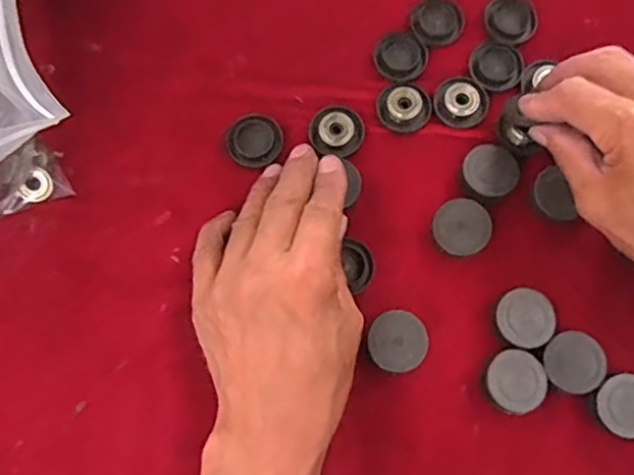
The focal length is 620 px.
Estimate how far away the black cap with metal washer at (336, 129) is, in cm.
37.8
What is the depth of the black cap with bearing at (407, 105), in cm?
38.2
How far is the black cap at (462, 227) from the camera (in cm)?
36.0
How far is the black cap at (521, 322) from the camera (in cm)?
34.9
